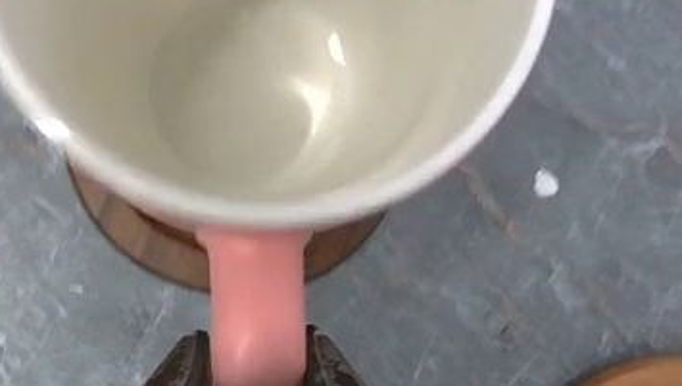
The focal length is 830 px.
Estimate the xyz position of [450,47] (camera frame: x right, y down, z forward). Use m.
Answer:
(0.016, -0.022, 0.129)

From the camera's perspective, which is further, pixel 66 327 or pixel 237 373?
pixel 66 327

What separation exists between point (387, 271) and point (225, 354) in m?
0.101

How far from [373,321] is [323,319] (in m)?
0.013

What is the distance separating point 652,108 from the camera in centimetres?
24.2

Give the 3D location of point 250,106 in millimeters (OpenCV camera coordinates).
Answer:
(-17, -16, 153)

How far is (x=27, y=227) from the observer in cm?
20.8

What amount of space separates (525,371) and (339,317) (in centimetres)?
5.2

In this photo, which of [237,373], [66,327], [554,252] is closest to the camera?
[237,373]

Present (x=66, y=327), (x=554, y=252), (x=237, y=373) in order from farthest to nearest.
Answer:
(x=554, y=252)
(x=66, y=327)
(x=237, y=373)

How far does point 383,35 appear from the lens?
0.145m

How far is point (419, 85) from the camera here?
5.37 inches

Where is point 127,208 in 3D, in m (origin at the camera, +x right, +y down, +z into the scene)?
(-0.054, 0.004, 0.206)

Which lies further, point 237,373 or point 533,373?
point 533,373

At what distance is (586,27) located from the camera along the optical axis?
242mm

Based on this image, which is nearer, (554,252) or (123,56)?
(123,56)

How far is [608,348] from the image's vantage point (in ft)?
0.748

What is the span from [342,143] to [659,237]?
0.407ft

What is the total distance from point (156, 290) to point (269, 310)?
9.4cm

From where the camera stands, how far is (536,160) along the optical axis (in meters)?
0.234

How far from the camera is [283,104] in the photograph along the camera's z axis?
0.154 meters

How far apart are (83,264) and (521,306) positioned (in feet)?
0.382

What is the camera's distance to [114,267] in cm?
21.0
